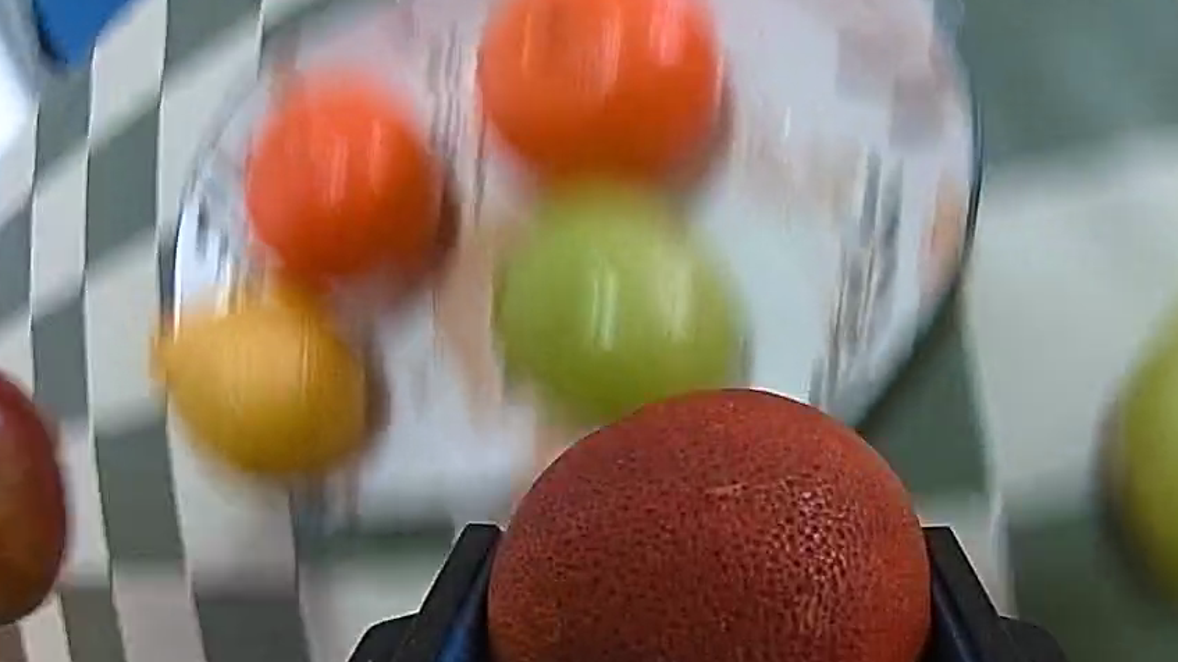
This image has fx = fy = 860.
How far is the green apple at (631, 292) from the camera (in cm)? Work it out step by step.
Real size ~ 5.1 cm
Edges: (493, 333), (725, 265)
Apparent size = sqrt((725 - 493)**2 + (333 - 265)**2) = 242 px
Distance from the camera = focal length * real size / apparent size = 860 * 5.1 / 242 = 18.1 cm
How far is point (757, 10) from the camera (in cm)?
21.1
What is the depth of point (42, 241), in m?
0.374
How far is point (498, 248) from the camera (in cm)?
23.6
